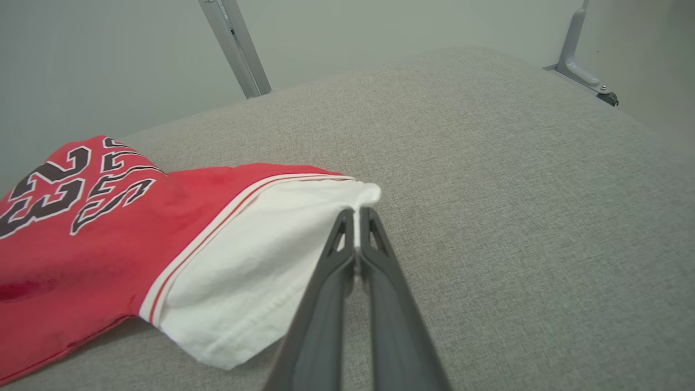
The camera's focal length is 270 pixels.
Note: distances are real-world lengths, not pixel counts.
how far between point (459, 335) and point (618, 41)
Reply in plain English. Point (618, 41) lies at a distance from point (459, 335) of about 172.4 cm.
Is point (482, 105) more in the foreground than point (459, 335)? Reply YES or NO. NO.
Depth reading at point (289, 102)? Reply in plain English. The distance from the camera to point (289, 102) is 35.7 cm.
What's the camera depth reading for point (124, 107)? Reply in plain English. The depth of point (124, 107) is 63.0 cm.
